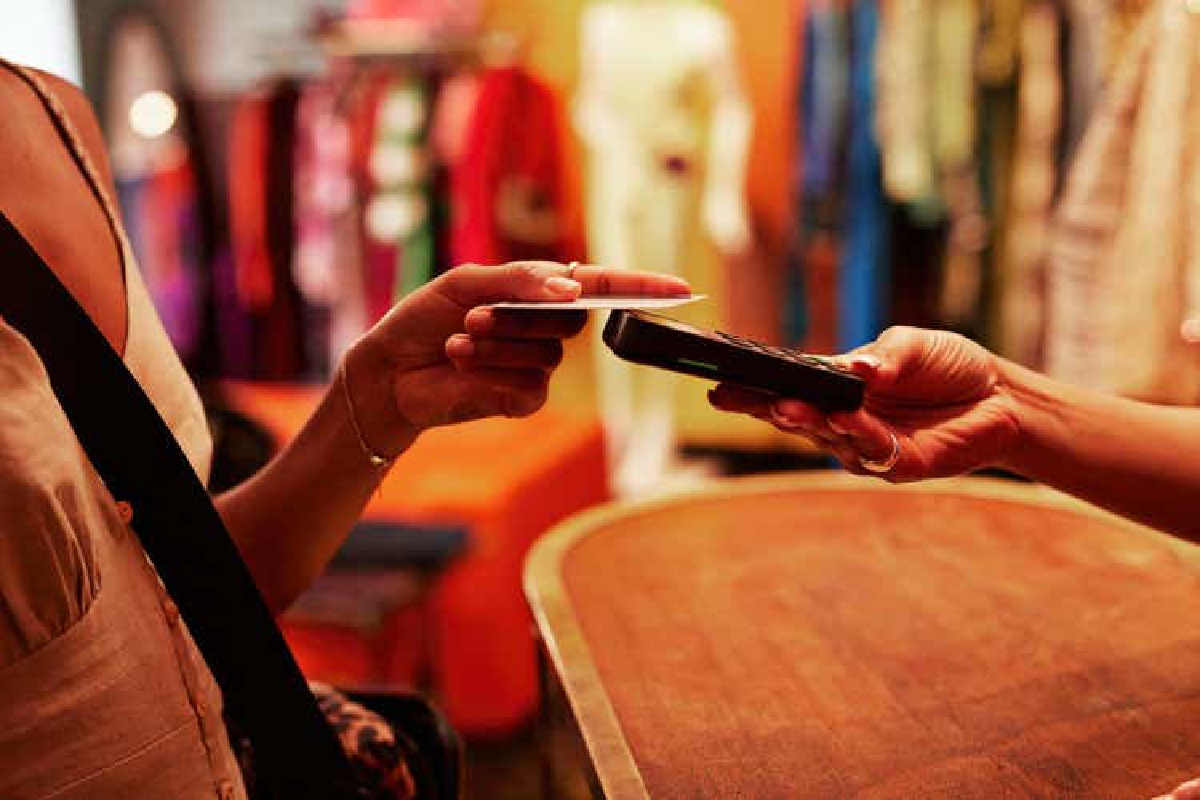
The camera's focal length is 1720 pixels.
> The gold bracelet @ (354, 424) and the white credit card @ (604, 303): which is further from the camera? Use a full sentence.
Between the gold bracelet @ (354, 424) and the white credit card @ (604, 303), the one lying at greater depth is the gold bracelet.
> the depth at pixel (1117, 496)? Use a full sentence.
The depth of pixel (1117, 496) is 71.7 cm.
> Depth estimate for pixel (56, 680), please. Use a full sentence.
The estimated depth of pixel (56, 680) from the camera is 60.5 cm.
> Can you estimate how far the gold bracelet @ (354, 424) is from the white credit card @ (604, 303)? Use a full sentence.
The distance separating the white credit card @ (604, 303) and the gold bracelet @ (354, 424) is roughly 16.1 cm.
